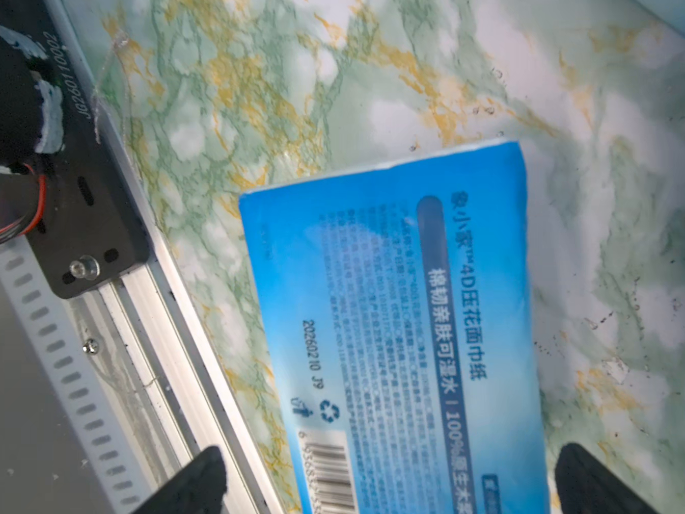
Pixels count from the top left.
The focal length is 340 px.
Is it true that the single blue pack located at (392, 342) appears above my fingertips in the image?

Yes.

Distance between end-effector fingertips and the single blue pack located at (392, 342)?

1.4 inches.

